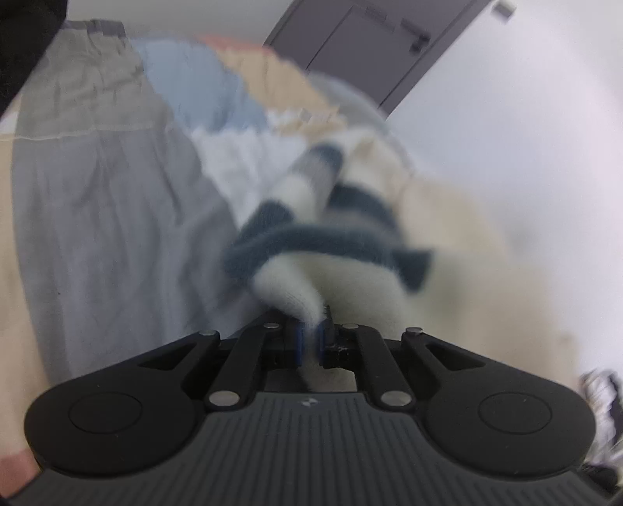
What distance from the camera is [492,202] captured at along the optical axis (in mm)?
1118

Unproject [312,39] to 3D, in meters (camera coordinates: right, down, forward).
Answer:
(-0.022, -1.211, 1.396)

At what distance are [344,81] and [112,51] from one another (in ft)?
4.43

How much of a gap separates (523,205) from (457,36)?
83.6 cm

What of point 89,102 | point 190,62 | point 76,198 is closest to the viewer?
point 76,198

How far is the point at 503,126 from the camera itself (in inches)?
39.42

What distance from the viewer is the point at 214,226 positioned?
7.88 inches

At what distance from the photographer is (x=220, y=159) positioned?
251 millimetres

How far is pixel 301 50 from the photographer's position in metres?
1.45

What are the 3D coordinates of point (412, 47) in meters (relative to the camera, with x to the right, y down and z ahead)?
(0.462, -0.970, 1.124)

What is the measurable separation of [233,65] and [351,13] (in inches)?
51.14

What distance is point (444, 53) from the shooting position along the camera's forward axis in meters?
1.05

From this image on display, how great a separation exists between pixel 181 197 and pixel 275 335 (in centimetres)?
14.4

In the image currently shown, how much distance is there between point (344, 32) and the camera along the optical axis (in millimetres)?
1284

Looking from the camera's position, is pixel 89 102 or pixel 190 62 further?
pixel 190 62

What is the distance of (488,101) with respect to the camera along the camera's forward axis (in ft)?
3.31

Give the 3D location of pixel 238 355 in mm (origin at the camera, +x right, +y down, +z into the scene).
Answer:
(-23, 32, 81)

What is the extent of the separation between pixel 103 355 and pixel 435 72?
147.7cm

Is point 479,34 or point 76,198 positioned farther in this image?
point 479,34

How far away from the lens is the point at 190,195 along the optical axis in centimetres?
20.4

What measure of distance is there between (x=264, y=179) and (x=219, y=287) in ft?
0.44

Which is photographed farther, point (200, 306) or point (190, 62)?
point (190, 62)

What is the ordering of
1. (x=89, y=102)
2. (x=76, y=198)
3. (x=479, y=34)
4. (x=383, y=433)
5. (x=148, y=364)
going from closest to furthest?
(x=383, y=433), (x=148, y=364), (x=76, y=198), (x=89, y=102), (x=479, y=34)
